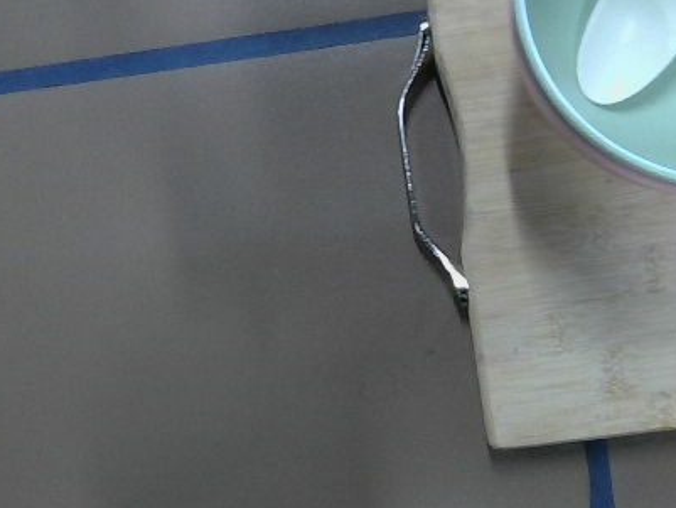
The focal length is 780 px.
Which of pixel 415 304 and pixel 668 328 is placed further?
pixel 415 304

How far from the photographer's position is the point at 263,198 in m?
0.34

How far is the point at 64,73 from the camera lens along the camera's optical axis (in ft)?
1.14

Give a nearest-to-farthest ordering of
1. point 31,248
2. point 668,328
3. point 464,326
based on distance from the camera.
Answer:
1. point 668,328
2. point 464,326
3. point 31,248

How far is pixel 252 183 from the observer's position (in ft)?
1.11

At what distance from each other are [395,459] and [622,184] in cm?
14.5

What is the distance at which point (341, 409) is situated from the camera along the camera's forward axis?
327mm

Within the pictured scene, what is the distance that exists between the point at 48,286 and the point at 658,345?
25.7cm

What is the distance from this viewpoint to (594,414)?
301 mm

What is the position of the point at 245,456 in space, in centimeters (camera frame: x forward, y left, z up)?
(33.0, 4.0, -8.6)

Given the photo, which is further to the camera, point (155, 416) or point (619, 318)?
point (155, 416)

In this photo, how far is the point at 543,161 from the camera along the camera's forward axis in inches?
12.18

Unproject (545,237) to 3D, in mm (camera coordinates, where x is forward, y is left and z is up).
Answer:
(308, -82, 7)

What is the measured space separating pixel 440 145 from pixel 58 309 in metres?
0.18

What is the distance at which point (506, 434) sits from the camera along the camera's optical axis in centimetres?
30.5

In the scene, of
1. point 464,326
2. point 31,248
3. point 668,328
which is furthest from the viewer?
point 31,248

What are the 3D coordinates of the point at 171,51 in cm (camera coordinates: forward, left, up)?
(34.5, 7.3, 8.8)

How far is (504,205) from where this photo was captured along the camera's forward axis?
0.31 m

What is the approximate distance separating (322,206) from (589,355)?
0.12 m

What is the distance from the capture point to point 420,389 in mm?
324

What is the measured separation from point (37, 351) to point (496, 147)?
214mm

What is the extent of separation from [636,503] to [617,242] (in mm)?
108
